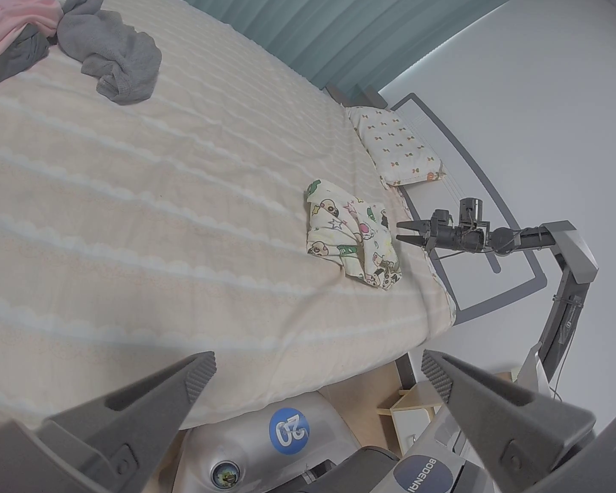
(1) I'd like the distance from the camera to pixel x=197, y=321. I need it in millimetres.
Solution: 212
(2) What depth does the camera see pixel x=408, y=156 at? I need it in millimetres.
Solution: 1069
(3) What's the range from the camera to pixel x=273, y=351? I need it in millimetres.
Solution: 255
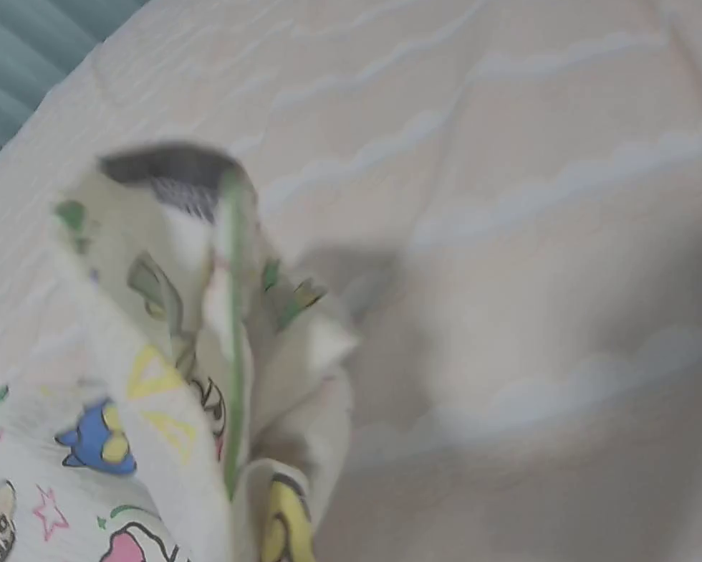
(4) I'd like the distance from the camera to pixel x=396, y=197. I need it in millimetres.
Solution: 186
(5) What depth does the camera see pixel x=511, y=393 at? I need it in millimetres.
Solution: 129
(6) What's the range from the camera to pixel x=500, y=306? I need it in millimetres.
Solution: 145
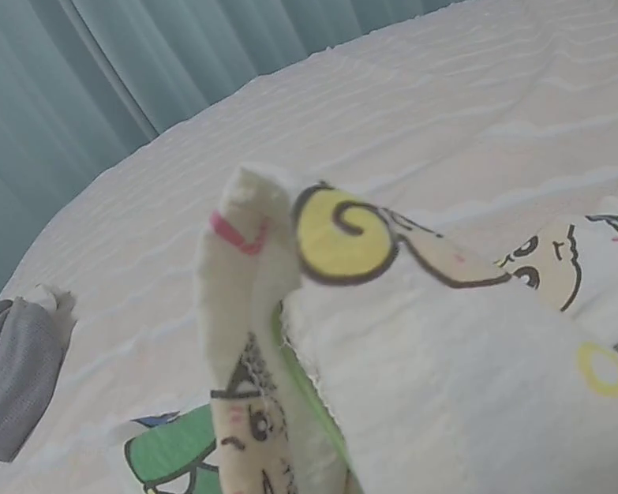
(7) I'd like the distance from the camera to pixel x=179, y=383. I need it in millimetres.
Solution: 249
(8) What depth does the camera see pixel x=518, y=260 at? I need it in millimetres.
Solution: 121
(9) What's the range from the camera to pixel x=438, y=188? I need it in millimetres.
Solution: 264
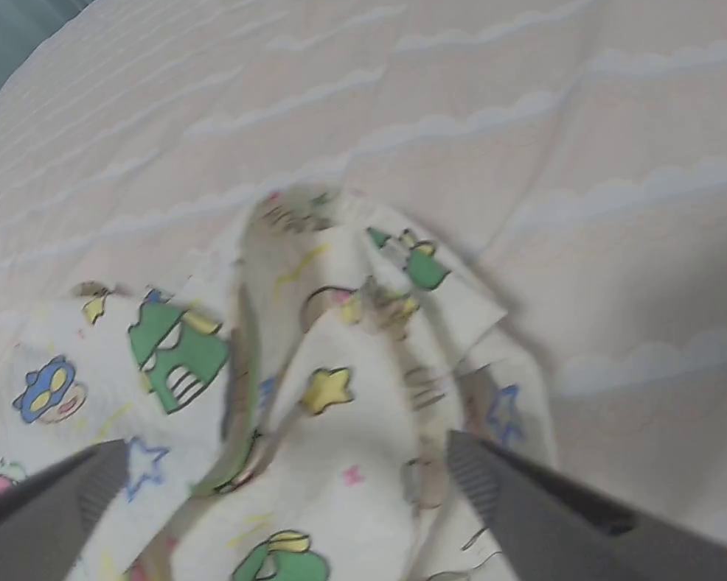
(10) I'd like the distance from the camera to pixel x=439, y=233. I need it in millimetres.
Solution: 192
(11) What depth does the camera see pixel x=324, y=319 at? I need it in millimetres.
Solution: 143
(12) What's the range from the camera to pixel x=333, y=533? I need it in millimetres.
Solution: 119
